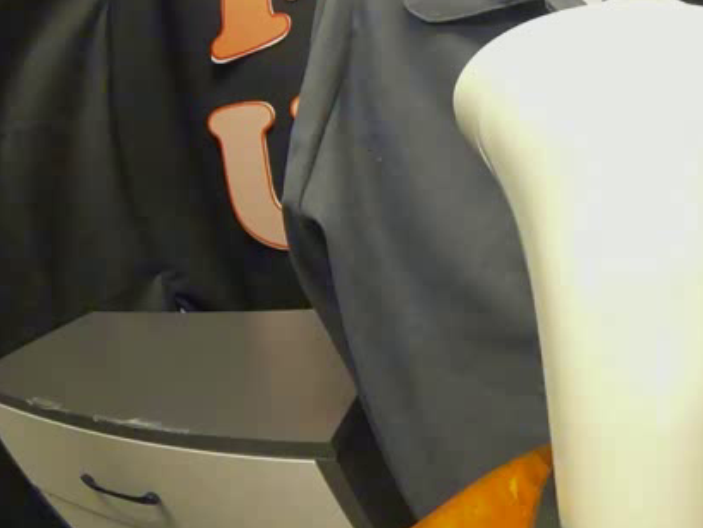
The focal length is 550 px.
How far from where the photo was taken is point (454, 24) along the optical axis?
304 mm

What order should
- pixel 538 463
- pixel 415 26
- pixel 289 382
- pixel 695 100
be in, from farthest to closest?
pixel 289 382
pixel 415 26
pixel 538 463
pixel 695 100

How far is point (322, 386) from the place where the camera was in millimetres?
477

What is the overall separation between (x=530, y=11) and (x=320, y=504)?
0.418 meters

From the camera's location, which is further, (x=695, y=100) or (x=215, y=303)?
(x=215, y=303)

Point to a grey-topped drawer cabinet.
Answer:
[200, 430]

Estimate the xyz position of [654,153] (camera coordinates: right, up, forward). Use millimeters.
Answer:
(53, 22, 85)

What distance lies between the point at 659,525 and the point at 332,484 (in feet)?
1.099

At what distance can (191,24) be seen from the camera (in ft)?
3.396

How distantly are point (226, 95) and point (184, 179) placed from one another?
22.1cm

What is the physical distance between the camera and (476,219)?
1.054 ft

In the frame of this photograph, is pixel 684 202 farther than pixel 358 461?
No

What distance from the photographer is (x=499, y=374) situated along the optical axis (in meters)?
0.334

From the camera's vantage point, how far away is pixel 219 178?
1.138 metres

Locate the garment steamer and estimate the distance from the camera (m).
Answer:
(643,258), 0.087 m

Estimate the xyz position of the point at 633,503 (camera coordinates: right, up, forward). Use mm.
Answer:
(46, -54, 86)

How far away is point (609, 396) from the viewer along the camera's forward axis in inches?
3.60

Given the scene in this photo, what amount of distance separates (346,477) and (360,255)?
0.186 m

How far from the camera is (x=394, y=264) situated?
0.341 metres
